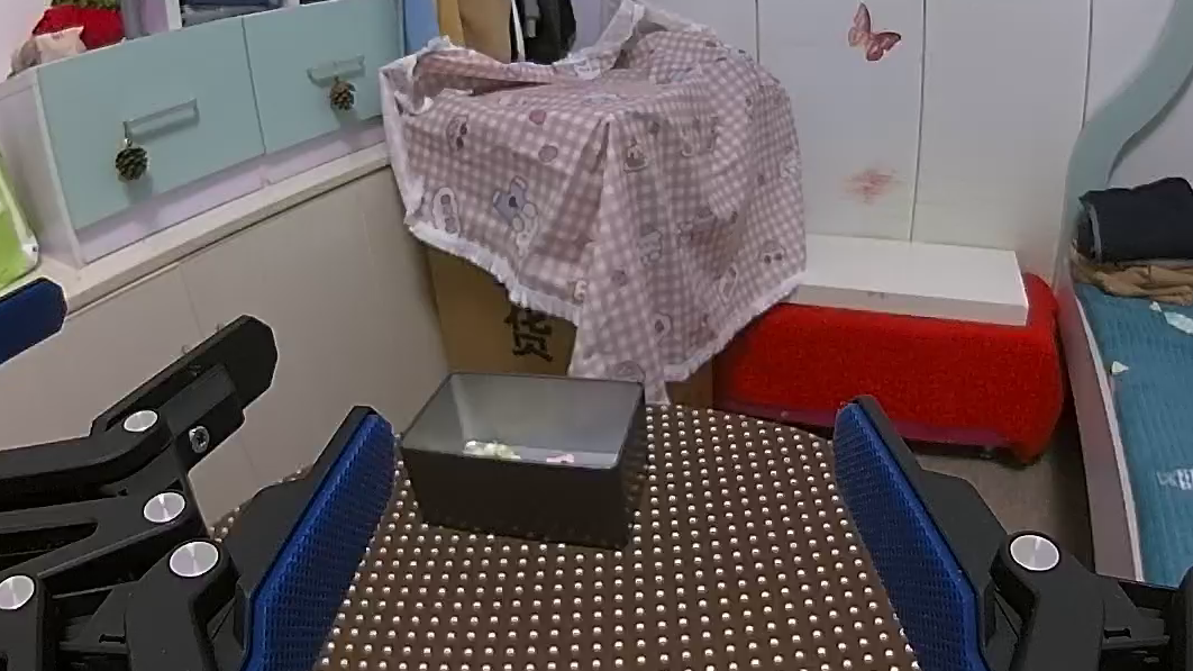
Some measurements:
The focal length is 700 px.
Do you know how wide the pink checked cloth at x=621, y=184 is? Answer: 777 mm
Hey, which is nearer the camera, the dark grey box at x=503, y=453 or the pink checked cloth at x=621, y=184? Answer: the dark grey box
